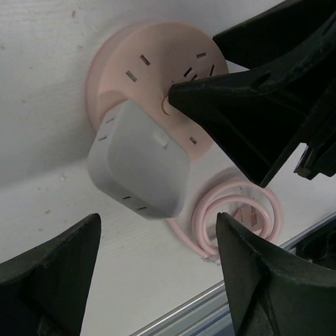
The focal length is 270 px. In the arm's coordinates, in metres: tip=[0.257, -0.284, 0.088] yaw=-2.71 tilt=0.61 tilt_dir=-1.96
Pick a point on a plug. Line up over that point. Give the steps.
Plug: at (138, 164)
Where the gripper would land: (153, 208)
Gap right in the image ≈ -0.005 m
Gap up in the image ≈ 0.025 m
Image right, in the arm's axes = (cos(yaw), sin(yaw)) = (cos(-2.71), sin(-2.71)) = (-0.908, -0.418)
Image up, in the arm's axes = (-sin(yaw), cos(yaw)) = (0.418, -0.908)
Move = gap right × image right + gap up × image up = -0.005 × (-0.908, -0.418) + 0.025 × (0.418, -0.908) = (0.015, -0.021) m
Target = tip + move = (0.257, -0.284) + (0.015, -0.021) = (0.272, -0.305) m
Length of the move = √(0.015² + (-0.021)²) = 0.026 m
Lined up before the move (within 0.02 m)? 0.026 ≥ 0.02, so no
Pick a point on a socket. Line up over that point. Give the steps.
Socket: at (148, 59)
Where the gripper would land: (153, 208)
Gap right in the image ≈ 0.017 m
Gap up in the image ≈ 0.076 m
Image right, in the arm's axes = (cos(yaw), sin(yaw)) = (cos(-2.71), sin(-2.71)) = (-0.908, -0.418)
Image up, in the arm's axes = (-sin(yaw), cos(yaw)) = (0.418, -0.908)
Move = gap right × image right + gap up × image up = 0.017 × (-0.908, -0.418) + 0.076 × (0.418, -0.908) = (0.016, -0.076) m
Target = tip + move = (0.257, -0.284) + (0.016, -0.076) = (0.273, -0.360) m
Length of the move = √(0.016² + (-0.076)²) = 0.078 m
Lined up before the move (within 0.02 m)? 0.078 ≥ 0.02, so no
